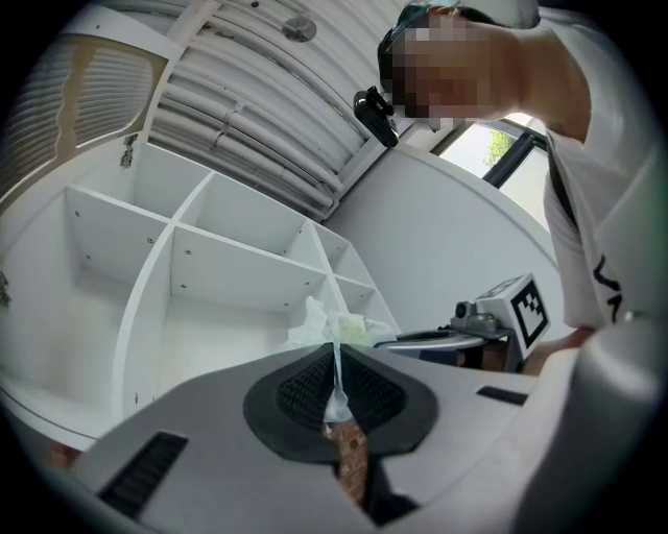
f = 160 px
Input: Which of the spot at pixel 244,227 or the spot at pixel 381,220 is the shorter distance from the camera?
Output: The spot at pixel 244,227
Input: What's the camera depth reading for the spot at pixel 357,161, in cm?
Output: 136.6 centimetres
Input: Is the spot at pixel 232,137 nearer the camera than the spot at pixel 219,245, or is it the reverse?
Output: The spot at pixel 219,245
